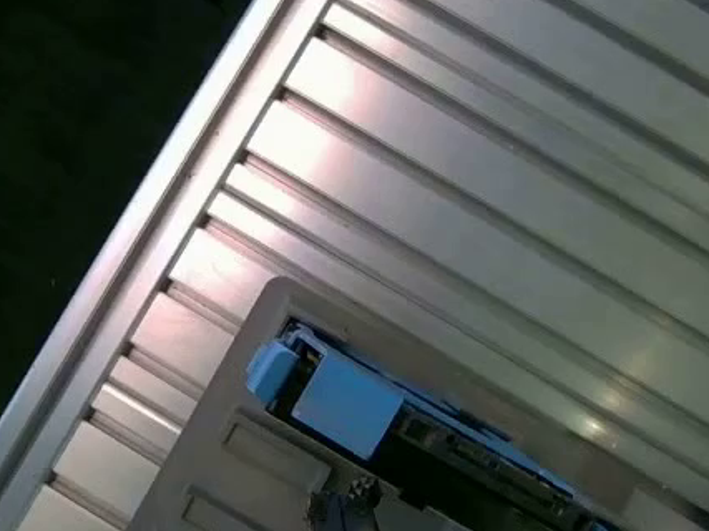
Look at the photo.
How far does the surface at (63, 161) lie from the point of view of this shot?

~113.2 cm

Which object lies further away from the lens, the surface at (80, 130) or the surface at (201, 126)?

the surface at (80, 130)

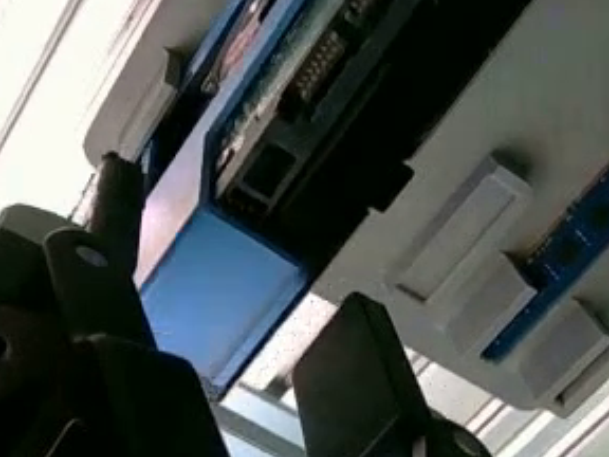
How far does the surface at (491, 161) lie from the point of view of this shot?

~29.1 cm

Which object lies further away from the lens, the surface at (536, 318) or the surface at (176, 92)?

the surface at (536, 318)

